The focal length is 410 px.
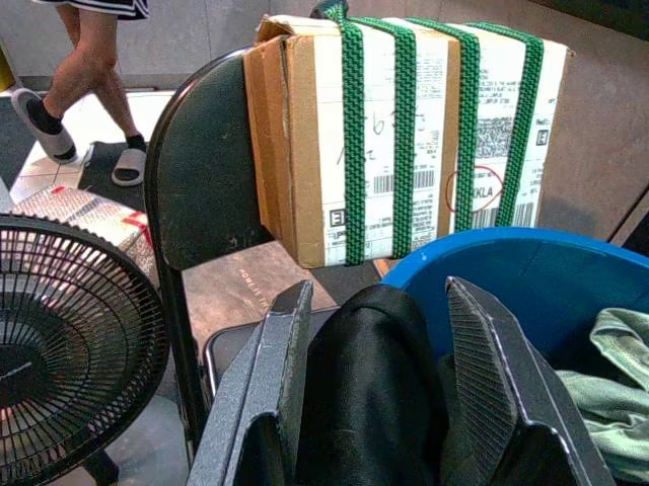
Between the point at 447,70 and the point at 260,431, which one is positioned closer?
the point at 260,431

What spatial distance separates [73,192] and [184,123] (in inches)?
31.76

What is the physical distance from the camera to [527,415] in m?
0.065

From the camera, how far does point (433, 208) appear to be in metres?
0.320

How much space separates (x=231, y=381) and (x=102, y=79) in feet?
4.364

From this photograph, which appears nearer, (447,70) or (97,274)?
(447,70)

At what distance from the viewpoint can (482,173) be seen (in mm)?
327

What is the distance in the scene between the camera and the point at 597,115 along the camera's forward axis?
18.44 inches

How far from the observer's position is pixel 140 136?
53.83 inches

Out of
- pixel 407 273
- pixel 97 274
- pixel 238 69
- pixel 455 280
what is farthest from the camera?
pixel 97 274

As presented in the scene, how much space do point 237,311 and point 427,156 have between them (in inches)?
31.95

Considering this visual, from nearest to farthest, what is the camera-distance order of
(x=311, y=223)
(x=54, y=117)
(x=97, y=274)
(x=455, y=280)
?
(x=455, y=280)
(x=311, y=223)
(x=97, y=274)
(x=54, y=117)

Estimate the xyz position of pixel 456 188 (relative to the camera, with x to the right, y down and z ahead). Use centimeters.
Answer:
(9.7, -4.3, 32.2)

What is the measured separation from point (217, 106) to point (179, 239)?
0.118m

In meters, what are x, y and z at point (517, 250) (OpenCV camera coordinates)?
(0.138, 0.005, 0.309)

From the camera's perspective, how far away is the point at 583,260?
31.2 cm

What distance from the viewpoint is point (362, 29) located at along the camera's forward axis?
10.44 inches

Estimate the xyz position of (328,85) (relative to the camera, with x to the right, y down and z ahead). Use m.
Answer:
(-0.002, -0.100, 0.261)

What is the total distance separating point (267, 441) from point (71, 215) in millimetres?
1031

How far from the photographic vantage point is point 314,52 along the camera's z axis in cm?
25.2

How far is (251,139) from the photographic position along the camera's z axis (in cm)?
36.2

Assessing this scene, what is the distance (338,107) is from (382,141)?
0.040m

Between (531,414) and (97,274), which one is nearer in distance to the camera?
(531,414)
